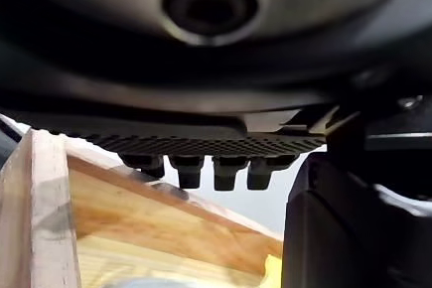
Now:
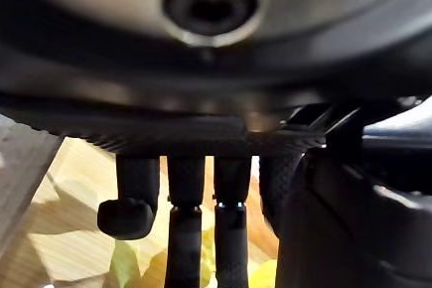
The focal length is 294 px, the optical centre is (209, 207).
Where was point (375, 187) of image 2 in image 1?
on the gripper
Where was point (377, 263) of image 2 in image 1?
on the gripper
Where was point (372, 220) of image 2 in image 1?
on the gripper
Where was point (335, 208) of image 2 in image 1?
on the gripper
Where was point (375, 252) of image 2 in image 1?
on the gripper
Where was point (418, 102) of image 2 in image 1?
moved
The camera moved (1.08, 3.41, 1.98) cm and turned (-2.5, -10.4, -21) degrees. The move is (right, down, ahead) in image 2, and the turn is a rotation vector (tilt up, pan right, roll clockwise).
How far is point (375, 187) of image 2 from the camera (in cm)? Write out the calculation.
In image 1: it moves with the camera, so can't triangulate
Estimated depth: about 4.7 cm
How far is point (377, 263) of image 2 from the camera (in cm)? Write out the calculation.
In image 1: it moves with the camera, so can't triangulate
Estimated depth: about 4.8 cm
